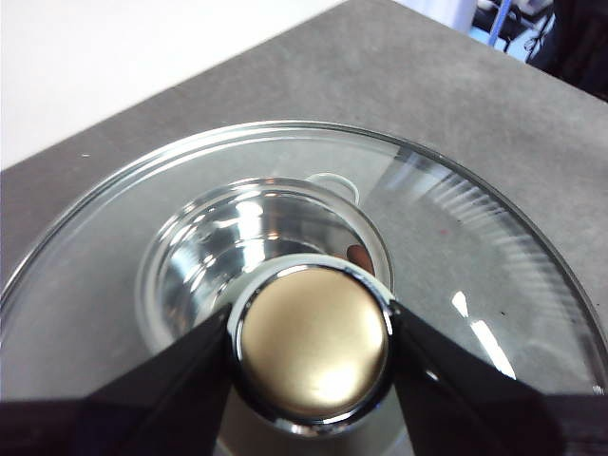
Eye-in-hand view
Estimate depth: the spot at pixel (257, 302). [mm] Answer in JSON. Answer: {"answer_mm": 108}
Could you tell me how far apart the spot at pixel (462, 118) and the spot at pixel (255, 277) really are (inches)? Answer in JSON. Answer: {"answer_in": 28.4}
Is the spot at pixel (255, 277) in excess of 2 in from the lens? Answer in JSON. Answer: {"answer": true}
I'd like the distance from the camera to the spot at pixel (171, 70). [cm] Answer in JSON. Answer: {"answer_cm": 74.9}
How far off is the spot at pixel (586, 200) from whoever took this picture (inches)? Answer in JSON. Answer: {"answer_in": 25.5}
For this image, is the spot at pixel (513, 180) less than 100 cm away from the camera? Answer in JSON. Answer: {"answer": true}
